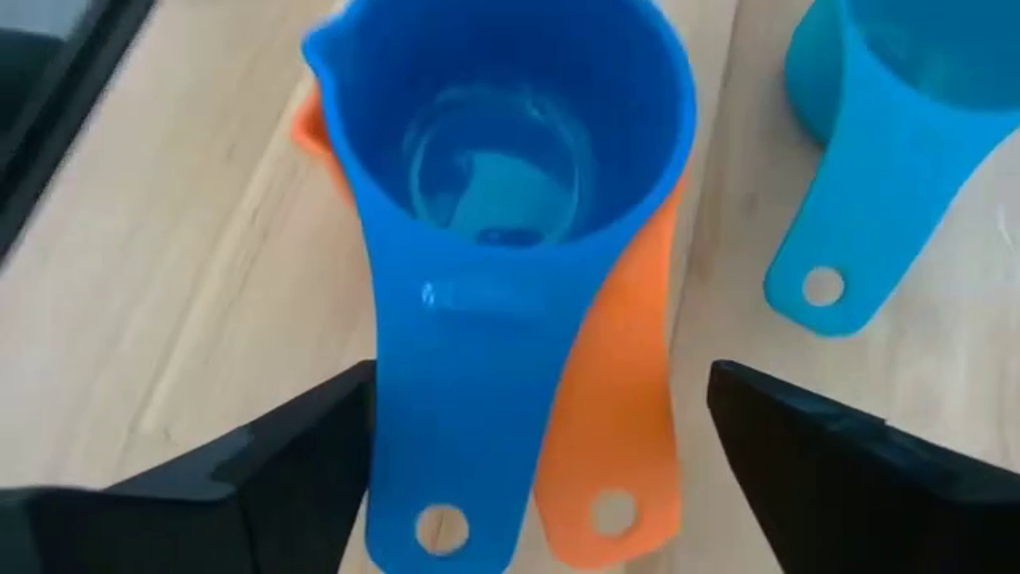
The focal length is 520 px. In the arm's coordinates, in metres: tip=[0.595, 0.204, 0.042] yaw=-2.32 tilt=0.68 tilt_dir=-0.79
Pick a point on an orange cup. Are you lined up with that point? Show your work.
Orange cup: at (620, 397)
Going straight down, the gripper lands at: (557, 377)
Error right in the image ≈ 0.010 m
Error up in the image ≈ -0.005 m
Image right, in the arm's axes = (cos(yaw), sin(yaw)) = (cos(-2.32), sin(-2.32)) = (-0.681, -0.732)
Image up, in the arm's axes = (-sin(yaw), cos(yaw)) = (0.732, -0.681)
Move = error right × image right + error up × image up = 0.010 × (-0.681, -0.732) + (-0.005) × (0.732, -0.681) = (-0.010, -0.004) m
Goal = tip + move = (0.595, 0.204) + (-0.010, -0.004) = (0.585, 0.200) m
Length of the move = √((-0.010)² + (-0.004)²) = 0.011 m
Lined up (within 0.02 m)? 0.011 < 0.02, so yes
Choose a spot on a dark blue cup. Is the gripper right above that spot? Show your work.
Dark blue cup: at (509, 176)
Going straight down, the gripper lands at: (557, 377)
Error right in the image ≈ -0.011 m
Error up in the image ≈ 0.050 m
Image right, in the arm's axes = (cos(yaw), sin(yaw)) = (cos(-2.32), sin(-2.32)) = (-0.681, -0.732)
Image up, in the arm's axes = (-sin(yaw), cos(yaw)) = (0.732, -0.681)
Move = error right × image right + error up × image up = -0.011 × (-0.681, -0.732) + 0.050 × (0.732, -0.681) = (0.044, -0.026) m
Goal = tip + move = (0.595, 0.204) + (0.044, -0.026) = (0.639, 0.178) m
Length of the move = √(0.044² + (-0.026)²) = 0.051 m
Lined up (within 0.02 m)? 0.051 ≥ 0.02, so no
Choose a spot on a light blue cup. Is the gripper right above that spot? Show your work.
Light blue cup: at (909, 110)
Going straight down, the gripper lands at: (557, 377)
Error right in the image ≈ 0.092 m
Error up in the image ≈ 0.070 m
Image right, in the arm's axes = (cos(yaw), sin(yaw)) = (cos(-2.32), sin(-2.32)) = (-0.681, -0.732)
Image up, in the arm's axes = (-sin(yaw), cos(yaw)) = (0.732, -0.681)
Move = error right × image right + error up × image up = 0.092 × (-0.681, -0.732) + 0.070 × (0.732, -0.681) = (-0.011, -0.115) m
Goal = tip + move = (0.595, 0.204) + (-0.011, -0.115) = (0.584, 0.089) m
Length of the move = √((-0.011)² + (-0.115)²) = 0.116 m
Lined up (within 0.02 m)? 0.116 ≥ 0.02, so no
